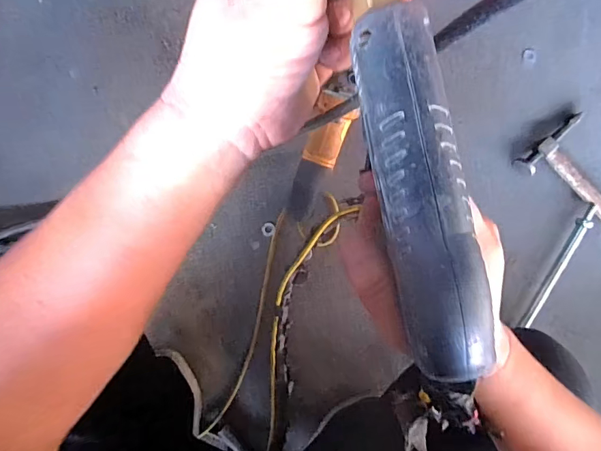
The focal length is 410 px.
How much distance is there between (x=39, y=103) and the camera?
76.8 cm

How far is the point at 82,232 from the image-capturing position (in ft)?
0.695

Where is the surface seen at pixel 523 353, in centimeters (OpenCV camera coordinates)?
(15.3, 8.6, 28.4)

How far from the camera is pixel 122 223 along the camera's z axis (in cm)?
21.0

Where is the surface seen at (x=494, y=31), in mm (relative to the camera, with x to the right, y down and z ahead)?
(337, -339, 702)

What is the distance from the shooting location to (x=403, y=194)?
0.577ft

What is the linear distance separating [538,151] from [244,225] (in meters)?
0.526

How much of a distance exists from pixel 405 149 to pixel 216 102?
0.090 metres

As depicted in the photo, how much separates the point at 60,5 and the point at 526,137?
0.862 metres

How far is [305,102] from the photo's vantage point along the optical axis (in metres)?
0.235

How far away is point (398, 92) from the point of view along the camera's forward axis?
0.174 metres

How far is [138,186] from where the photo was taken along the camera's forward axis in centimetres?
20.6

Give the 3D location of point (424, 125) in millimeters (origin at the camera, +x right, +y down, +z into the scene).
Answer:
(52, -43, 172)

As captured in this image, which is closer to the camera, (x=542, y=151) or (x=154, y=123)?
(x=154, y=123)

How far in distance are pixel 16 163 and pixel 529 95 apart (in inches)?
37.36

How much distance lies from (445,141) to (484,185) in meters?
0.607

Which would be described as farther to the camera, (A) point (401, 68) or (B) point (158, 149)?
(B) point (158, 149)

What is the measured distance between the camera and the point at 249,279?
75.3 centimetres

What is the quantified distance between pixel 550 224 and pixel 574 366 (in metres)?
0.335

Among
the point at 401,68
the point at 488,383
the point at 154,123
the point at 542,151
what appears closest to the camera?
the point at 401,68

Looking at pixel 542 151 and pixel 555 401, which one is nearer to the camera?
pixel 555 401

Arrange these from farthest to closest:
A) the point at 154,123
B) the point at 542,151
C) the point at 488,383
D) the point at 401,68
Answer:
1. the point at 542,151
2. the point at 488,383
3. the point at 154,123
4. the point at 401,68

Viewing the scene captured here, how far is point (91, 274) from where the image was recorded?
21.2 centimetres
